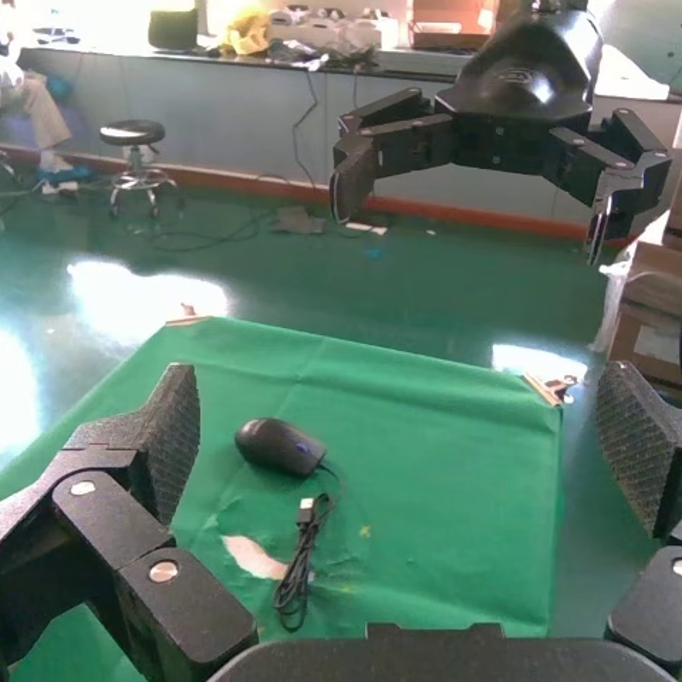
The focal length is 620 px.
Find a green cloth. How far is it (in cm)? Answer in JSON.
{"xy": [436, 429], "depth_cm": 72.8}
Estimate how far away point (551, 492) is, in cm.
65.4
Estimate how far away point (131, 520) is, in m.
0.10
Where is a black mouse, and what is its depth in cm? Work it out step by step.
Pixel: (277, 446)
Edges: (238, 433), (321, 458)
Apparent size = √((321 - 238)² + (458 - 433)²) = 87 px
Physical size ≈ 9.4 cm
Distance = focal length × physical size / apparent size = 620 × 9.4 / 87 = 67.0 cm
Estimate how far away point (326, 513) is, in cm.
60.8
